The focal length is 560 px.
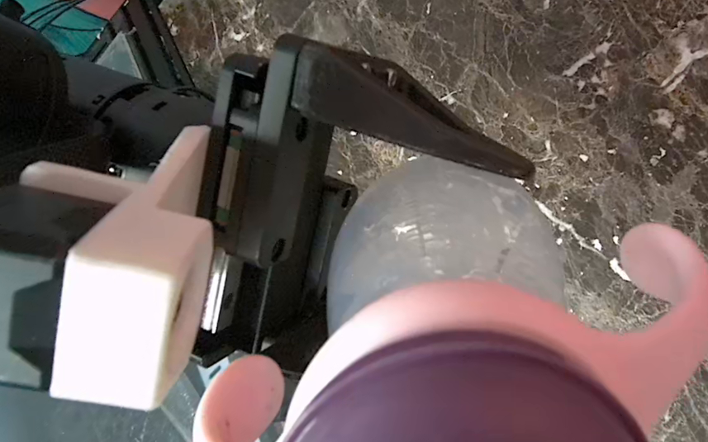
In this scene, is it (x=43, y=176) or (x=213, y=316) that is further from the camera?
(x=213, y=316)

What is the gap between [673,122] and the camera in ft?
1.13

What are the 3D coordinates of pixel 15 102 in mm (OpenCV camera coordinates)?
(-102, -35, 191)

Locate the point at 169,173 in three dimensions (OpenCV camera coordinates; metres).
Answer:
(-0.047, -0.012, 0.158)

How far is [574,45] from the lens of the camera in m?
0.39

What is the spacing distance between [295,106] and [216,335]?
0.09 meters

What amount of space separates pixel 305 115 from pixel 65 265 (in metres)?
0.08

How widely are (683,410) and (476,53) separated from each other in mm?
285

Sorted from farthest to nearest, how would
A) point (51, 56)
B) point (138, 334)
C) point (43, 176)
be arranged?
point (51, 56) → point (43, 176) → point (138, 334)

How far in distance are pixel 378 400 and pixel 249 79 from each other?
0.12 meters

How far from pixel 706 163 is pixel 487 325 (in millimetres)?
324

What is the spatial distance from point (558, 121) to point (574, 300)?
12.3cm

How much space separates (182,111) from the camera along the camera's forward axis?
22.3 centimetres

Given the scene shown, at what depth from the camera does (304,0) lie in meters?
0.56

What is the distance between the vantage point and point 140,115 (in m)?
0.22

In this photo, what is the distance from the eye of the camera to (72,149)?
20.5 centimetres

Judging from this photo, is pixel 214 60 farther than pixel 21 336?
Yes

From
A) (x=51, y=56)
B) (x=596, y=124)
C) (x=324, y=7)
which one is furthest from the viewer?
(x=324, y=7)

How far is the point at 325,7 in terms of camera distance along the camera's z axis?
0.54 metres

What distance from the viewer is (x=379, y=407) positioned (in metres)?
0.08

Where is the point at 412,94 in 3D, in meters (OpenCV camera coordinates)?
(0.022, -0.043, 0.197)

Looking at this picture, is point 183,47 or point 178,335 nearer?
point 178,335

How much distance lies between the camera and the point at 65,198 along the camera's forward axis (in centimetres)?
14.0
